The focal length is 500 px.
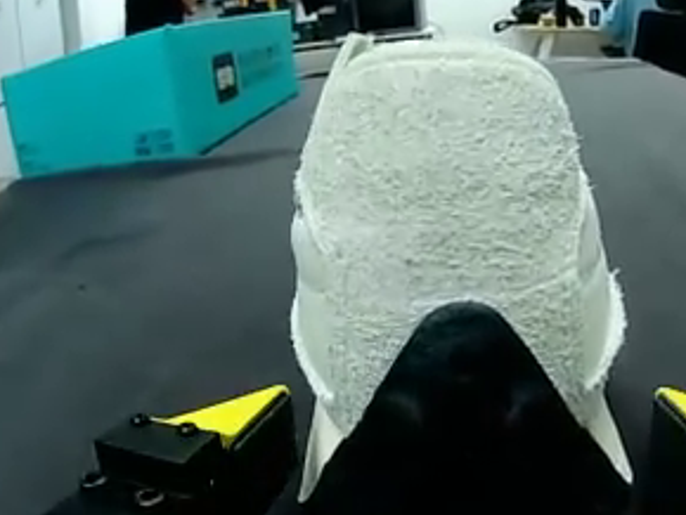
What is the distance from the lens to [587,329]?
7.9cm

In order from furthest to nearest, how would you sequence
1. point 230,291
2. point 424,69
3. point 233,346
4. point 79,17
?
point 79,17 → point 230,291 → point 233,346 → point 424,69

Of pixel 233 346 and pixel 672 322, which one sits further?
pixel 233 346

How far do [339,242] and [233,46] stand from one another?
564 mm

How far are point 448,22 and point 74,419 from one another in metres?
3.14

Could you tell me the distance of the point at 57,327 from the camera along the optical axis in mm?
243

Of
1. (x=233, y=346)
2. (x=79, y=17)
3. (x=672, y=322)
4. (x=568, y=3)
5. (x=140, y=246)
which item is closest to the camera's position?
(x=672, y=322)

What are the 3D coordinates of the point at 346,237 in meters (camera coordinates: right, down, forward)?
(0.001, -0.003, 0.087)

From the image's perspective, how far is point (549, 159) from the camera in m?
0.07

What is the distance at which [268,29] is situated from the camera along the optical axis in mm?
672

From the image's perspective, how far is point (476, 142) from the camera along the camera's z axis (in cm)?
7.6

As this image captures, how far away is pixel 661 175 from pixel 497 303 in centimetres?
31.0

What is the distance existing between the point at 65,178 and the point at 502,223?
574mm

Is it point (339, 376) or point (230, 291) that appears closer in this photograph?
point (339, 376)

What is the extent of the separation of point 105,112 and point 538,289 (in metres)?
0.54

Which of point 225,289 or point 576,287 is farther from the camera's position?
point 225,289

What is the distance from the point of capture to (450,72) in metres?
0.08

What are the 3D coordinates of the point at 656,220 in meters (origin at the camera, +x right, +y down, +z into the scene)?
(0.178, -0.019, 0.246)

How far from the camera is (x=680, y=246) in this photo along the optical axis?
0.712 ft

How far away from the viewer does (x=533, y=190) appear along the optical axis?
0.247 ft

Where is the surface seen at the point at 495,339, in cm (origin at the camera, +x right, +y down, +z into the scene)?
(2.3, 1.3, 7.5)

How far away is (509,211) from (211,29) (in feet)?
1.76

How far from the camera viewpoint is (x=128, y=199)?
416mm
